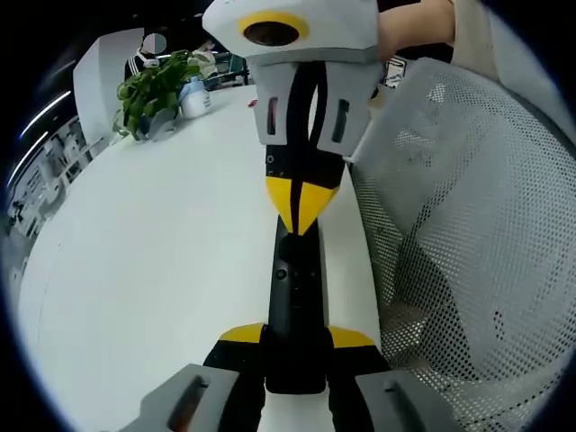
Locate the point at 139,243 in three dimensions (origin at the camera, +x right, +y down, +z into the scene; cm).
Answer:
(-18.4, 1.3, 16.5)

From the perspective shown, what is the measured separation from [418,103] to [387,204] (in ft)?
0.446

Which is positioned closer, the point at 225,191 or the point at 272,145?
the point at 272,145

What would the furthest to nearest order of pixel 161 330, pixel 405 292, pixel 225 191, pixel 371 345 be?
pixel 225 191, pixel 405 292, pixel 161 330, pixel 371 345

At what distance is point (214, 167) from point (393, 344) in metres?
0.306

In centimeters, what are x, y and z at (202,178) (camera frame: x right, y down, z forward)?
(-13.5, -7.7, 23.9)

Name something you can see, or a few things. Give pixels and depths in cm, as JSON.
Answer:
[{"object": "remote", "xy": [294, 297], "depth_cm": 12.2}]

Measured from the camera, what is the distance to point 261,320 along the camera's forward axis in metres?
0.125

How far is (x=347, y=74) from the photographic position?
0.074 meters

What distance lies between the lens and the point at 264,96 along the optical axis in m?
0.098

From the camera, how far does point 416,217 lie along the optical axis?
0.157 meters

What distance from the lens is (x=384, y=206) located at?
0.631ft

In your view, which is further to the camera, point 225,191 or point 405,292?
point 225,191

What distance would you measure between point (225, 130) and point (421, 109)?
38.6 cm

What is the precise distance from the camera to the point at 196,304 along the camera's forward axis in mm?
129

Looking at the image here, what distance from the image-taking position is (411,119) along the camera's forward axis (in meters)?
0.165

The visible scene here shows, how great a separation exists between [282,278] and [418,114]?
227 mm

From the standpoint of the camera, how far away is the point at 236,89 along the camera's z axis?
3.175ft
